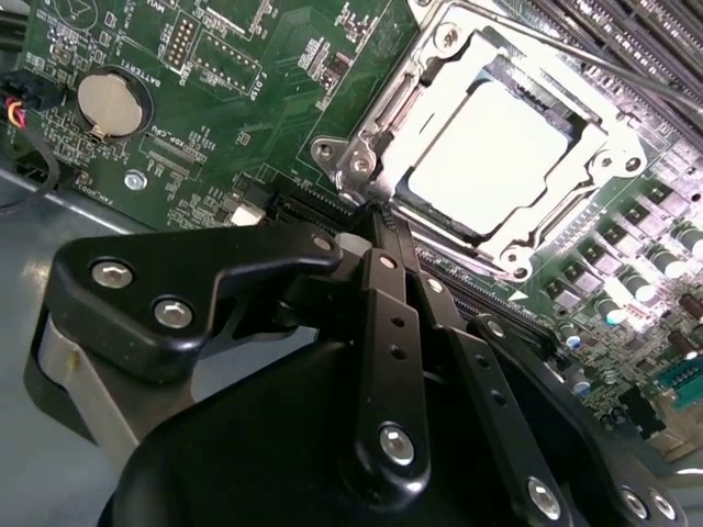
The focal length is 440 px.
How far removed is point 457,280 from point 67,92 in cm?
15.8

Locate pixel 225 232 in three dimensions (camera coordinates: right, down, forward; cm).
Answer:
(-2.9, -0.6, 10.1)

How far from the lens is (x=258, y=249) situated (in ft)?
0.328

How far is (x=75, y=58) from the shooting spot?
0.137 meters

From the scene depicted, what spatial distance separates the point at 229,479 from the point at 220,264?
44 mm

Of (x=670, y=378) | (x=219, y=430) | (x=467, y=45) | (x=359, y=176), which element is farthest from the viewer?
(x=670, y=378)

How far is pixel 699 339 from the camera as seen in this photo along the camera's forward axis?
197mm

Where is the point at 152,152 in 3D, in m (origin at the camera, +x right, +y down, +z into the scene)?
(-0.070, -0.038, 0.154)

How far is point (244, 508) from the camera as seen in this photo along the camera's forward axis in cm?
5.6

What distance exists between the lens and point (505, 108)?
136 millimetres

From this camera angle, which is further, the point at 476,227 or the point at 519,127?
the point at 476,227

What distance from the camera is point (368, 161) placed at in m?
0.148

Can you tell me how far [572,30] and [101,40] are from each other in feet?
0.476

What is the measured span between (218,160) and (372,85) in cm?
6.0

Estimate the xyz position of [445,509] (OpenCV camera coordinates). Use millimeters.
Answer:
(15, 39, 67)

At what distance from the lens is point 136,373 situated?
0.071 metres

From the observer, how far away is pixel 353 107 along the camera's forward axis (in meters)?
0.145

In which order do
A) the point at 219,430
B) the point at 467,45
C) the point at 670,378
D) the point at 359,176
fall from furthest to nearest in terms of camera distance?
the point at 670,378 → the point at 359,176 → the point at 467,45 → the point at 219,430

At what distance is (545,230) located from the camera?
165mm

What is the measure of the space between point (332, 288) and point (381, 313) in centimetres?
2.0

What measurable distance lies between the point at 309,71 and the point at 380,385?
0.106m

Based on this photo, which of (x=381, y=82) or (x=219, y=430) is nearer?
(x=219, y=430)
